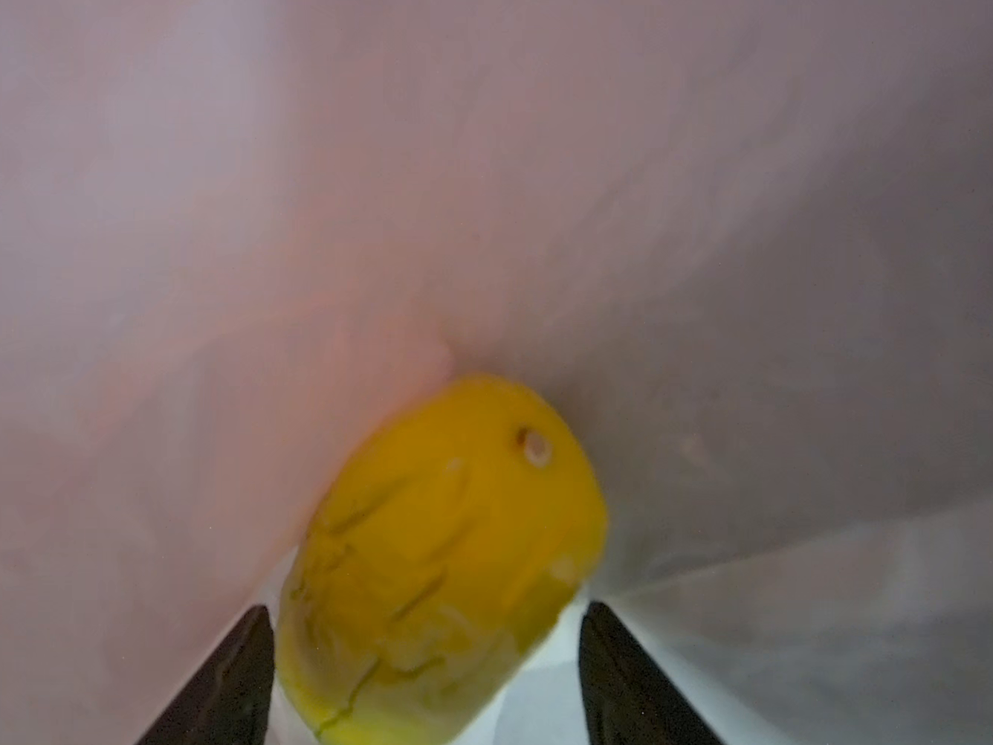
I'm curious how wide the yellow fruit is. 42 millimetres
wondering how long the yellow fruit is 70 millimetres
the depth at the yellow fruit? 77 millimetres
